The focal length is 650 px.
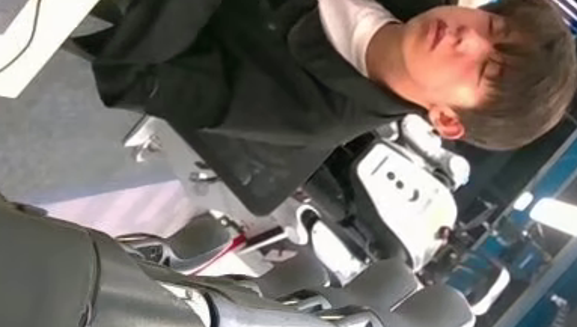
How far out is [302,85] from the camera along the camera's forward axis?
955mm

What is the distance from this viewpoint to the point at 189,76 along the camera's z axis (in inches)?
37.72

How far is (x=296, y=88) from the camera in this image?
956 millimetres

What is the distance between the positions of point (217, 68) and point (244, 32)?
0.222 feet

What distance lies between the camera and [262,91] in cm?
95.8

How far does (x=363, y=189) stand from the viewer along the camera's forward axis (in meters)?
2.209

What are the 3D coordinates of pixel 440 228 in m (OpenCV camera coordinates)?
(0.518, 0.216, 2.217)

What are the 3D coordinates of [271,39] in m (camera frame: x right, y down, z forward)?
(-0.024, -0.183, 0.943)

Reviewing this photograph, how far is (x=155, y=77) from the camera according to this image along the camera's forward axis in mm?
959

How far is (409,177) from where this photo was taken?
2.212 m

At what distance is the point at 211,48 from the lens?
0.973 meters

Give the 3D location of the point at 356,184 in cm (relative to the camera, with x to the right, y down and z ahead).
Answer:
(23.3, 6.8, 222.8)

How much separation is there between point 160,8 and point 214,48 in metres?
0.109

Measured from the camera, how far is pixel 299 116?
96.7 centimetres
